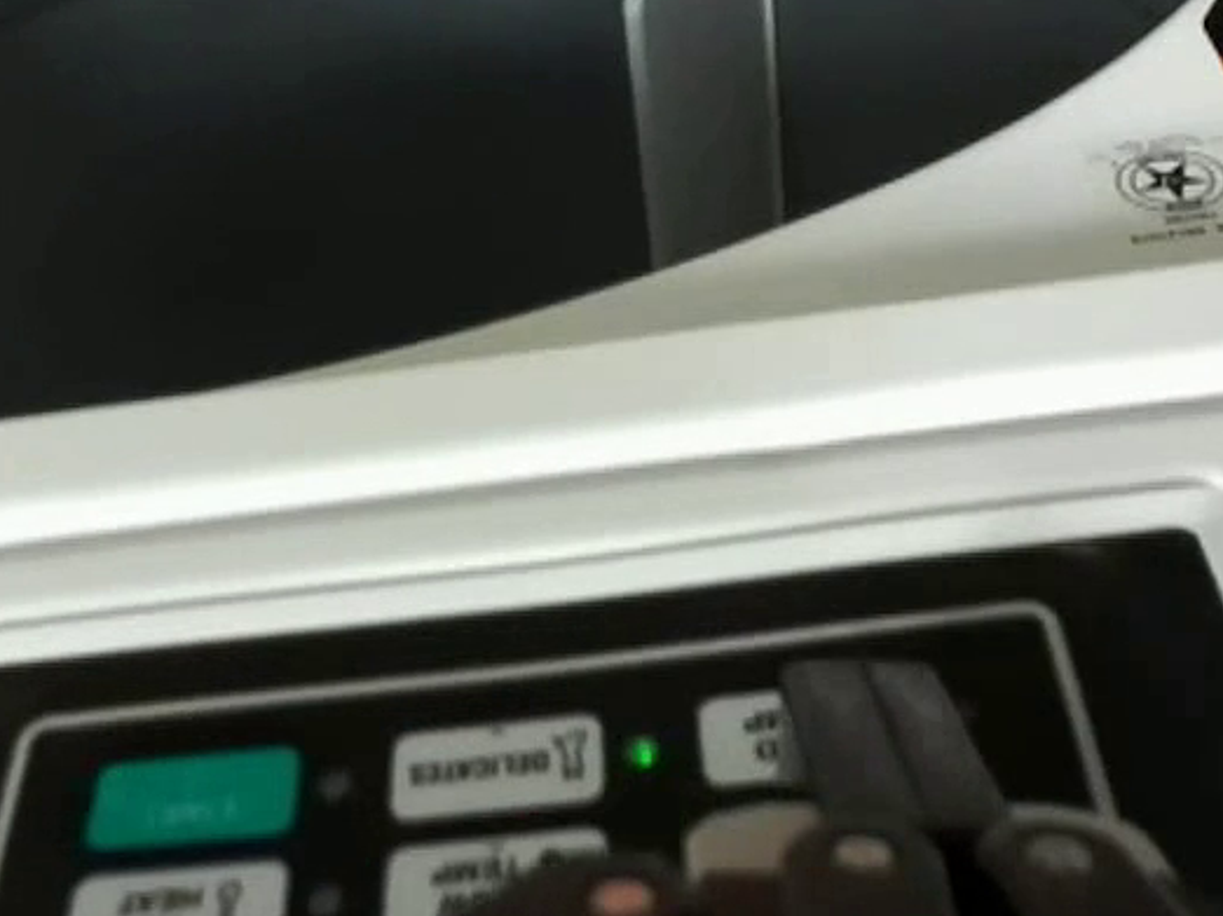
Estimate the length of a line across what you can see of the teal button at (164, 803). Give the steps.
Real size ~ 2.4 cm
Edges: (87, 812), (298, 789)
Apparent size = sqrt((298 - 87)**2 + (812 - 789)**2) = 212 px
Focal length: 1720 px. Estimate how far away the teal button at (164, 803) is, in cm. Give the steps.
Depth = focal length * real size / apparent size = 1720 * 2.4 / 212 = 19.5 cm
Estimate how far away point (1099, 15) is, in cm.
67.7
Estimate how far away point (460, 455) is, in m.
0.226
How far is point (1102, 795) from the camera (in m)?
0.176
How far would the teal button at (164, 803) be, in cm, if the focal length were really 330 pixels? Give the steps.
Depth = focal length * real size / apparent size = 330 * 2.4 / 212 = 3.7 cm
